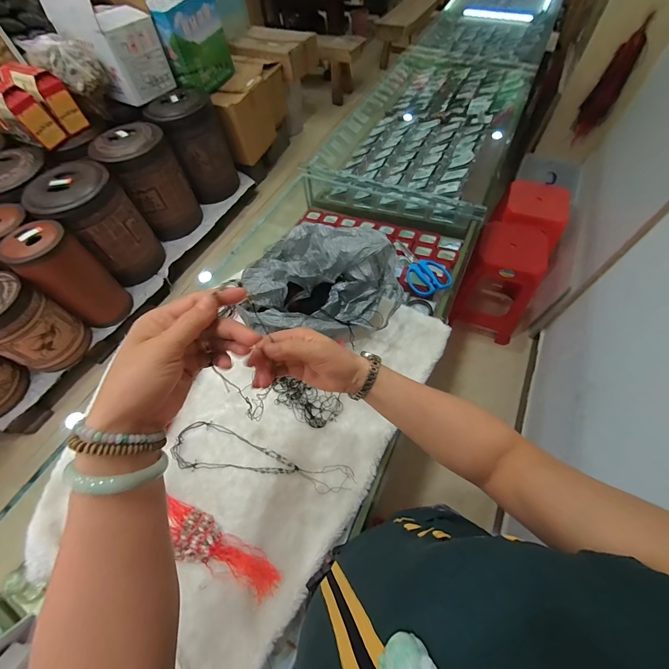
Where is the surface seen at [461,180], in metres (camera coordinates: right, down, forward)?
(0.409, -0.498, 0.985)

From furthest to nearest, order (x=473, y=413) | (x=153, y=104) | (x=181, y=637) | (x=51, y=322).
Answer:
1. (x=153, y=104)
2. (x=51, y=322)
3. (x=181, y=637)
4. (x=473, y=413)

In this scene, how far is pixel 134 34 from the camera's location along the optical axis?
57.84 inches

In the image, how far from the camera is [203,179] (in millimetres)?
1879

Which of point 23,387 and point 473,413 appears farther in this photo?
point 23,387

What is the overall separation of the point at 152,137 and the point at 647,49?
2.224 m

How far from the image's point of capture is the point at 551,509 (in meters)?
0.257

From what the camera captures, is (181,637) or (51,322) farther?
(51,322)

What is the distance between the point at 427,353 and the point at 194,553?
51.5cm

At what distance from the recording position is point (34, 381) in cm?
149.6

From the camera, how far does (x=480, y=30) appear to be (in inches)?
61.10

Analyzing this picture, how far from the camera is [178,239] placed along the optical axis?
187.4cm

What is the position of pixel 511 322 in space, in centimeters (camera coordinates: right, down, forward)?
(91.2, -6.2, 157.4)

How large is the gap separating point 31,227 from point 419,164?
153.2 cm

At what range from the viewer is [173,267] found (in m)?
1.839

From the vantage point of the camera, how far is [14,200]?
133.4 centimetres

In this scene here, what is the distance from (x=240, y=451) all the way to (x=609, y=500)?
496mm

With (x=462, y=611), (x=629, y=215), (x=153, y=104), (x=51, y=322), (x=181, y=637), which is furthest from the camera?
(x=153, y=104)

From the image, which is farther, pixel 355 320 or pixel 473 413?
pixel 355 320

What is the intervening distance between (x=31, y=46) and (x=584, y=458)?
2733 mm

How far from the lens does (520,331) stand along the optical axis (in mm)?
1656

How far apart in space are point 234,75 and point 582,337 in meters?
2.394

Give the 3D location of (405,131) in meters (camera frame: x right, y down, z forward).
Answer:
(0.274, -0.781, 1.176)
